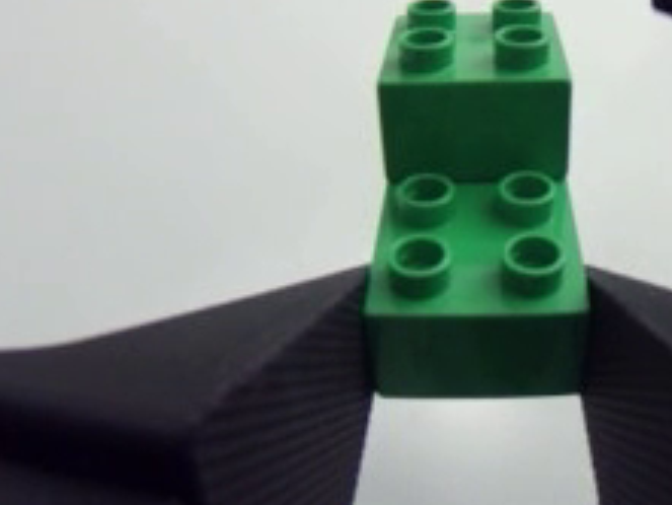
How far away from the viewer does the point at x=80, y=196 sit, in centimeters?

About 38 cm

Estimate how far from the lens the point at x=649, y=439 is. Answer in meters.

About 0.07 m

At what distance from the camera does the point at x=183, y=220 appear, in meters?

About 0.40 m

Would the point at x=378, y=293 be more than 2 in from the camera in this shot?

Yes

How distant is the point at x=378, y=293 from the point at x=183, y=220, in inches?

About 12 in

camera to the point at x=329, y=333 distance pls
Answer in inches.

About 3 in

